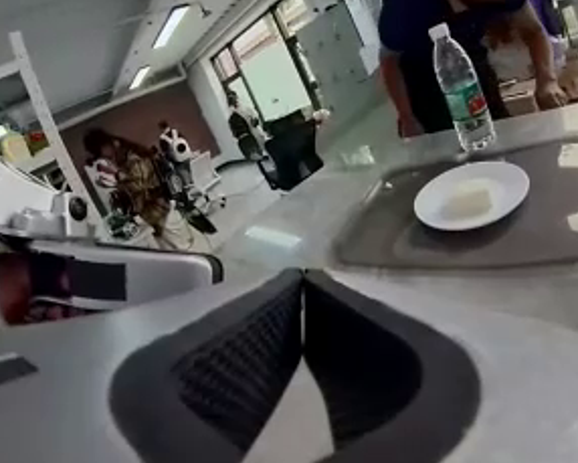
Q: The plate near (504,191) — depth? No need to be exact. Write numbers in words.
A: thirty-five centimetres
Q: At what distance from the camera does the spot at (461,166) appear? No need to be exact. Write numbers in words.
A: forty-three centimetres
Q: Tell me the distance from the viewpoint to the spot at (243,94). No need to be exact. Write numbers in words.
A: four hundred ninety-two centimetres
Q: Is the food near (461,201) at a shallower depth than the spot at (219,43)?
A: yes
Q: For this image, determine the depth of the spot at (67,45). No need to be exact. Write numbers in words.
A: two hundred eighty-three centimetres
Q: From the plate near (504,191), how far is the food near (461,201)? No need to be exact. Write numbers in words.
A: six centimetres
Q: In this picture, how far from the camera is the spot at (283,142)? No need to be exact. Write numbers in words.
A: two hundred fifty-seven centimetres
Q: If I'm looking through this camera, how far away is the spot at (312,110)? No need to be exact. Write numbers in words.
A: four hundred sixty-three centimetres
